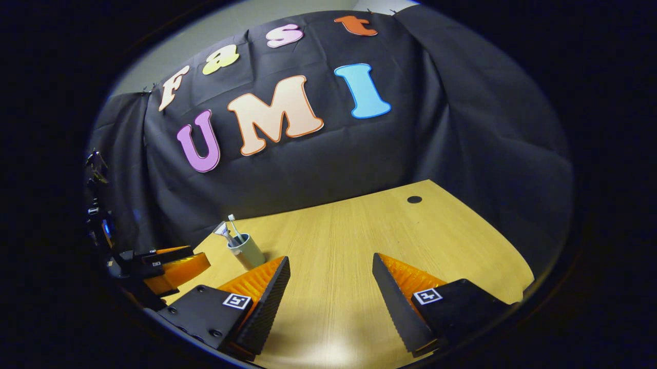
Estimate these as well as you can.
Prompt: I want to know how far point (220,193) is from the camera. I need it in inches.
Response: 26.2 in

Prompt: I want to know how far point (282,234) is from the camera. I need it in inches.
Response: 19.3 in

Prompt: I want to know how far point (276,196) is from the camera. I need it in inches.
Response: 26.6 in

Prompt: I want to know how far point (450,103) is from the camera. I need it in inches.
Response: 17.2 in

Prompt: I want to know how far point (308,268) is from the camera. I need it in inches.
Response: 12.7 in

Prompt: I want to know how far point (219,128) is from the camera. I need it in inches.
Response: 22.0 in

